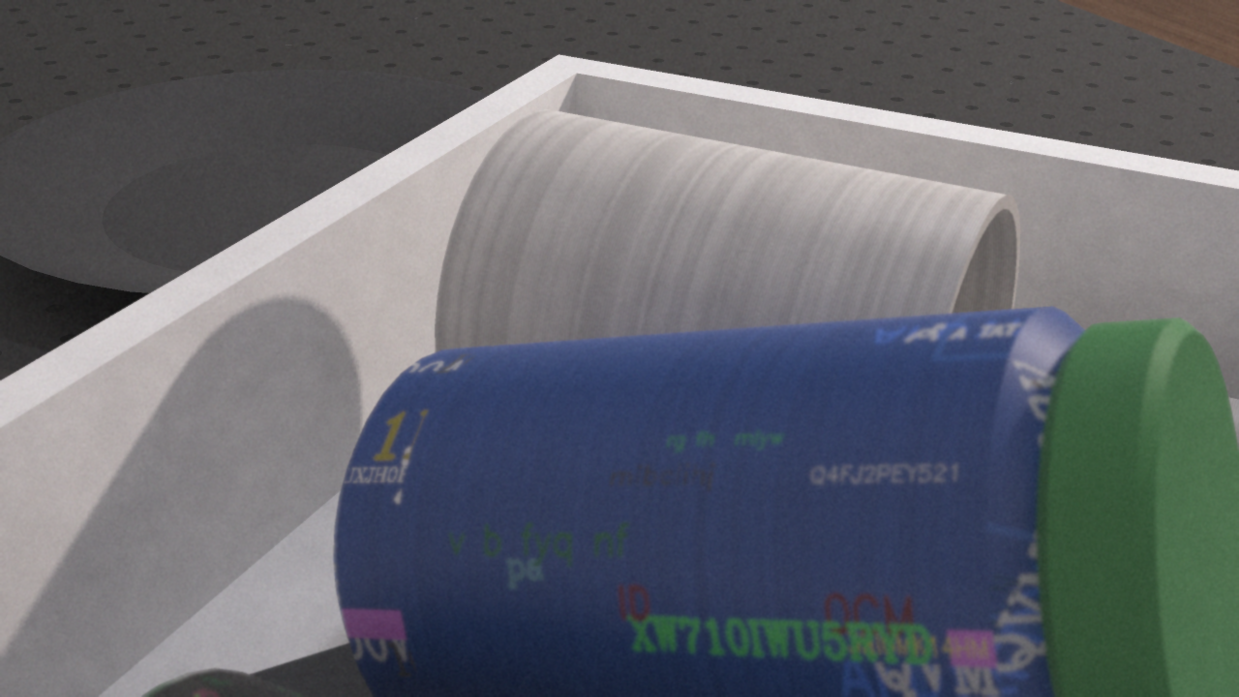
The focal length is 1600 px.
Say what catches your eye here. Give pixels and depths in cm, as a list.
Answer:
- jar [801,514]: 21.8 cm

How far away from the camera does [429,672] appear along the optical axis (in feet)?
0.837

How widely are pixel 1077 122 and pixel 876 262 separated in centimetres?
38.2

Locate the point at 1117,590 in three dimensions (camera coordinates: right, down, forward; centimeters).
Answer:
(6.2, 3.0, 19.8)

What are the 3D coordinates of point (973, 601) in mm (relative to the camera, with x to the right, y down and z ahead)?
(45, 33, 205)

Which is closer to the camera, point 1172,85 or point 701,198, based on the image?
point 701,198

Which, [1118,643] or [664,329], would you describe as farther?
[664,329]

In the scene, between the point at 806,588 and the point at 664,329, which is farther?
the point at 664,329

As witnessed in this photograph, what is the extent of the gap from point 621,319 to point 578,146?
0.045 m

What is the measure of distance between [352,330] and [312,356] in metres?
0.017

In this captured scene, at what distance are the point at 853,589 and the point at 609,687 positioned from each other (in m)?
0.045

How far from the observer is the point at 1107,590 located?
0.199 m

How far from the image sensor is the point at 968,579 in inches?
8.08

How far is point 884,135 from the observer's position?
17.31 inches

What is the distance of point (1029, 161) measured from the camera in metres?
0.424

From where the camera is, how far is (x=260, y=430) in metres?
0.368

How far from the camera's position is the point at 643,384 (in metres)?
0.245

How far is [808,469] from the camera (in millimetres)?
220
